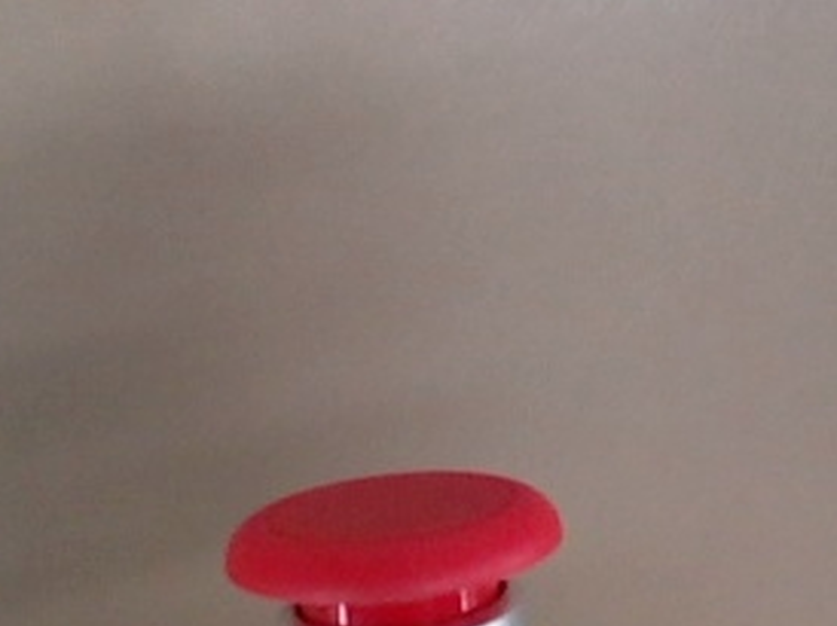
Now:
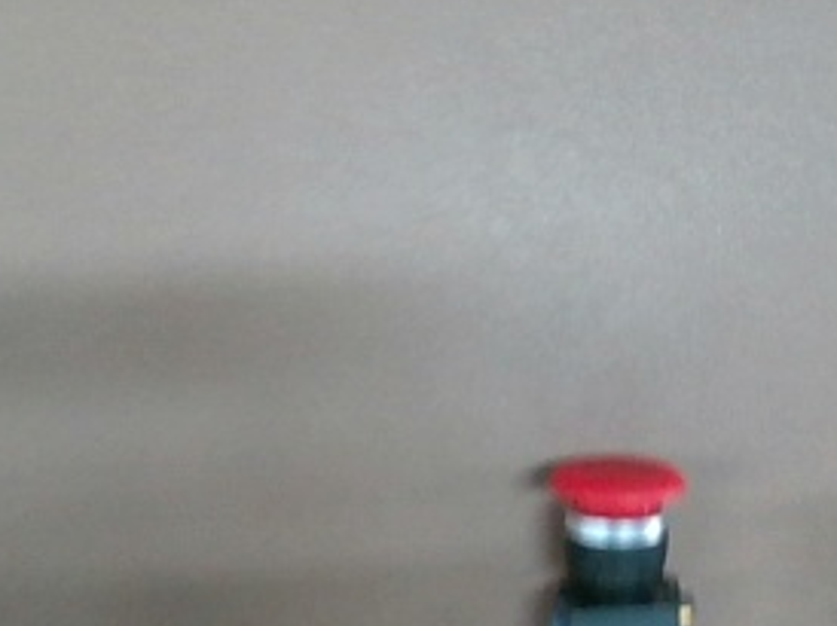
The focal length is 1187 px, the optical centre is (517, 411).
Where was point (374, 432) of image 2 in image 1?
[715, 54]
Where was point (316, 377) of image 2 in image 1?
[663, 11]
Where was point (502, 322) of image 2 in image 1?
out of view
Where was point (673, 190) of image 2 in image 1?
out of view
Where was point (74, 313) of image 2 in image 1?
out of view
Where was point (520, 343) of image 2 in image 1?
out of view
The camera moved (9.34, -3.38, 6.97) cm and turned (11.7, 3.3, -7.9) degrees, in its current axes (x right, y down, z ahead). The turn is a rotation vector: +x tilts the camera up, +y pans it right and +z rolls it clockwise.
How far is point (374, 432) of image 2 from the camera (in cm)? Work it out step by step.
Match in image 1: (715, 54)
Lens distortion: small
Without the rotation = (715, 54) rotated by (-11.7, -3.3, 7.9) degrees = (668, 332)
Disparity in x = 668 - 374 = 294 px
Pixels from centre = 668 - 517 = 151 px
Depth = (focal length × move right - pixels from centre × move ahead) / disparity = (1187 × 9.34 - 151 × 6.97) / 294 = (11086.58 - 1052.47) / 294 = 10034.11 / 294 = 34.1 cm
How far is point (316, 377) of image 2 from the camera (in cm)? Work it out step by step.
Match in image 1: (663, 11)
Lens distortion: small
Without the rotation = (663, 11) rotated by (-11.7, -3.3, 7.9) degrees = (624, 286)
Disparity in x = 624 - 316 = 308 px
Pixels from centre = 624 - 517 = 107 px
Depth = (focal length × move right - pixels from centre × move ahead) / disparity = (1187 × 9.34 - 107 × 6.97) / 308 = (11086.58 - 745.79) / 308 = 10340.79 / 308 = 33.6 cm
